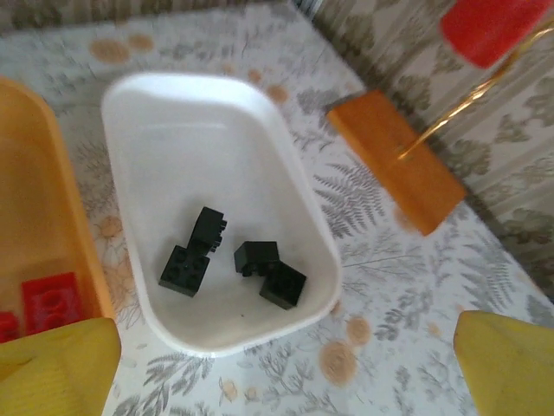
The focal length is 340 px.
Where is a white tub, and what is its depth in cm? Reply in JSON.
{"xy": [200, 130], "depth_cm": 36.6}
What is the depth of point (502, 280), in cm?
47.3
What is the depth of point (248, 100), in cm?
35.2
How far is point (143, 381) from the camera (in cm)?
24.9
